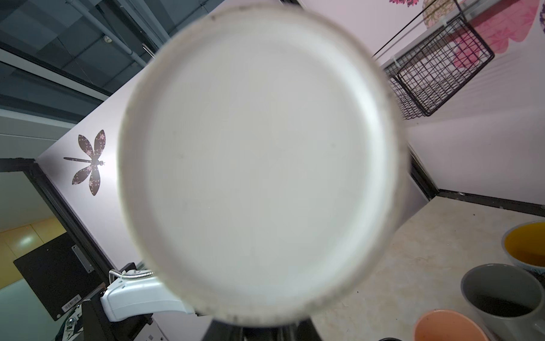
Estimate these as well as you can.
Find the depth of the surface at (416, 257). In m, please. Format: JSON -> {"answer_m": 0.562}
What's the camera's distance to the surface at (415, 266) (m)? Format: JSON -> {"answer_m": 0.545}
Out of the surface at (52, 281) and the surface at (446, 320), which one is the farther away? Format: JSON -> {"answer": "surface at (52, 281)"}
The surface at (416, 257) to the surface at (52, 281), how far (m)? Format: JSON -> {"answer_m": 1.136}
